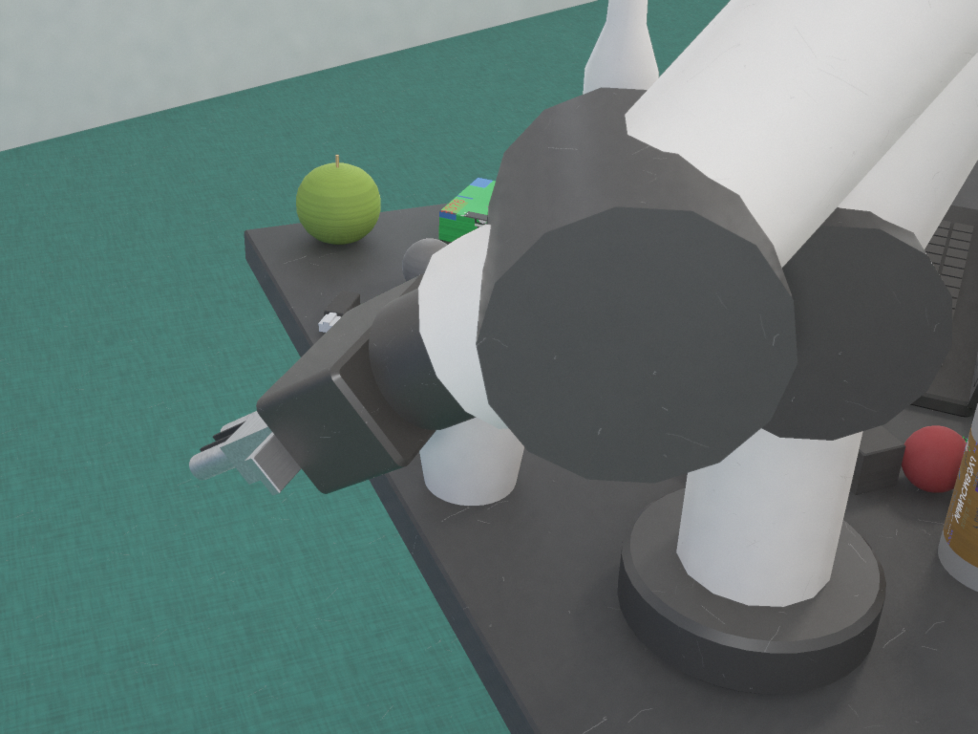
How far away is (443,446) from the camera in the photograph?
2.397 ft

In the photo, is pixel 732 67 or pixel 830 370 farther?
pixel 830 370

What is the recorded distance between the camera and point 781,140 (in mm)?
429

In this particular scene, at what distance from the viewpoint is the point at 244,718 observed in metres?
1.778

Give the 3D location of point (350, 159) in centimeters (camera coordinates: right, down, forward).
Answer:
(-38.8, -58.4, 357.4)

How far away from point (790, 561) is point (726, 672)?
6.3 cm

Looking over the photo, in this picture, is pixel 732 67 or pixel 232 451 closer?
pixel 732 67

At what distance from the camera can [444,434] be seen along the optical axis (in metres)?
0.724

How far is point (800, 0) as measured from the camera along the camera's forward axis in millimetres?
436

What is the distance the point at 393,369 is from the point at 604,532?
10.55 inches

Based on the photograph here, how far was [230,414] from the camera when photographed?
7.996 ft

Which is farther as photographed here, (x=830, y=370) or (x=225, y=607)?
(x=225, y=607)

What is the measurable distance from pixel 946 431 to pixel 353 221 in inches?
19.14

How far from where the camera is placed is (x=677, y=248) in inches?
15.57

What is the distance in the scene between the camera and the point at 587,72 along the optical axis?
1.026 m

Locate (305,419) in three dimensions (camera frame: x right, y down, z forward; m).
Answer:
(-0.077, 0.022, 0.531)

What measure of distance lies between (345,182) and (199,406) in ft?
4.994

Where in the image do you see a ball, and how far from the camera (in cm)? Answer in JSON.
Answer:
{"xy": [933, 458], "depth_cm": 75.9}
